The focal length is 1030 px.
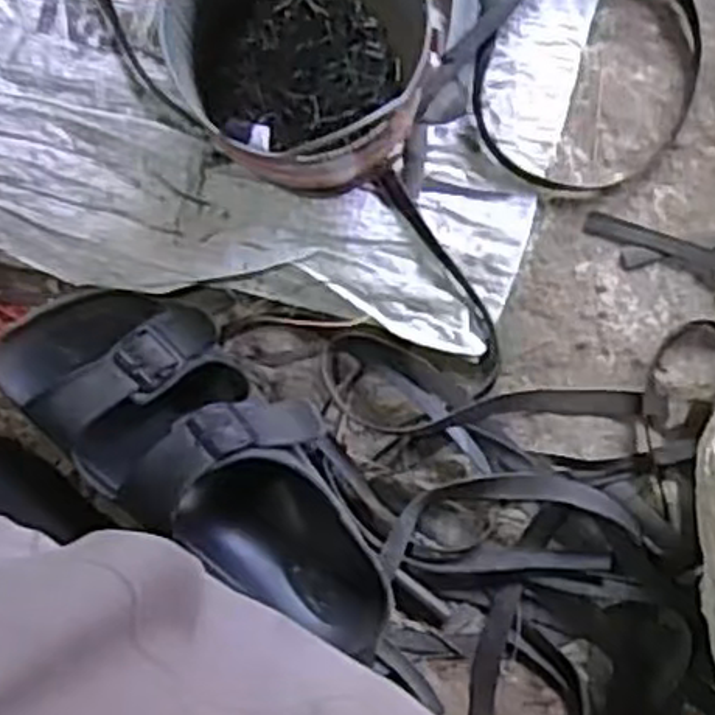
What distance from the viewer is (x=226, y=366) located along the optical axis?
65.0 cm

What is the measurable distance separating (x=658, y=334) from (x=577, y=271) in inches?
2.66

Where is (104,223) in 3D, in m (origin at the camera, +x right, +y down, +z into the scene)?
(-0.160, -0.085, 0.669)

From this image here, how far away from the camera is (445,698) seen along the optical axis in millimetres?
644

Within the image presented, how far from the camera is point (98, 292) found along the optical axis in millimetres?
642

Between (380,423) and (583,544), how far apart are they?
15.5 centimetres

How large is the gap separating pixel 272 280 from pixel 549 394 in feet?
0.647

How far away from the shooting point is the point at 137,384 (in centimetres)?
61.4

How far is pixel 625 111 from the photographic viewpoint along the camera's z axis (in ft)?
2.247

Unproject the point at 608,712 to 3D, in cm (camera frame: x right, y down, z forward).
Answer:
(16.8, 23.8, 66.8)

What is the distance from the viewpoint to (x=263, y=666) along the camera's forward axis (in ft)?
1.175

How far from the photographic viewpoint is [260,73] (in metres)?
0.666

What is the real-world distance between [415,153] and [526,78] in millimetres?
89

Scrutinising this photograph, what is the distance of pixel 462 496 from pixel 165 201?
0.891 feet

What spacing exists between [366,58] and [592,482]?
0.310 m

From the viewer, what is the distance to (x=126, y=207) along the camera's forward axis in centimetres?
67.3

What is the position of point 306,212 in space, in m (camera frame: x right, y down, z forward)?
(-0.032, -0.093, 0.675)

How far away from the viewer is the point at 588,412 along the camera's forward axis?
2.194 ft
